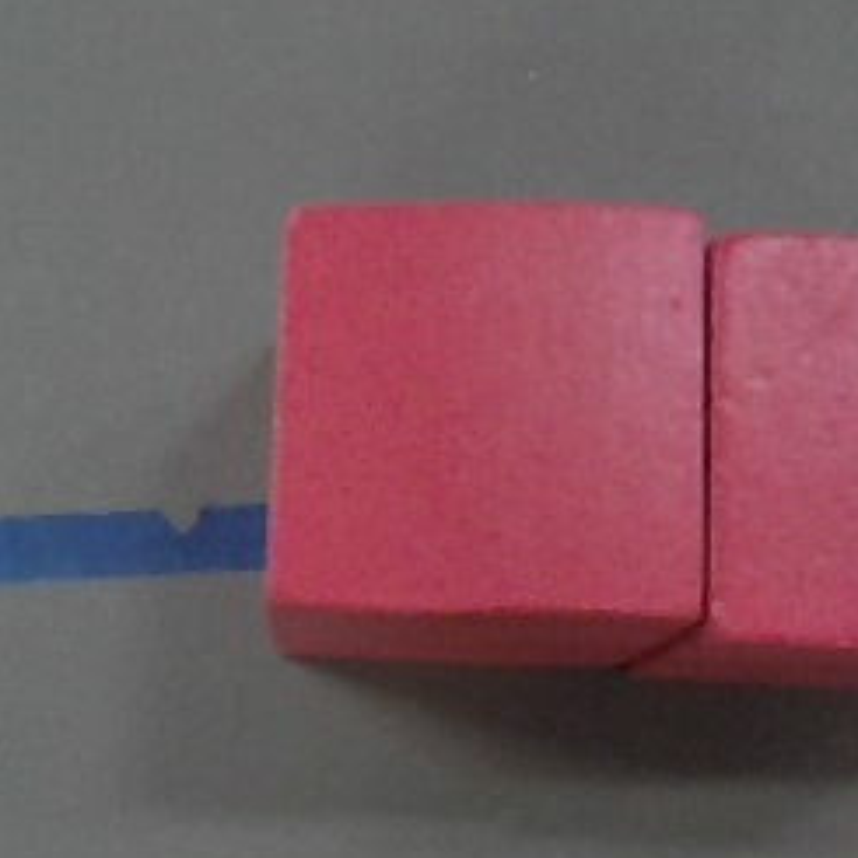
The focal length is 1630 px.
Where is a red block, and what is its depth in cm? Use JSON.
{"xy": [488, 369], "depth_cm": 18.2}
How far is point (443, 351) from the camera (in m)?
0.182
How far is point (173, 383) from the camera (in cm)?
24.3
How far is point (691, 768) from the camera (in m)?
0.229
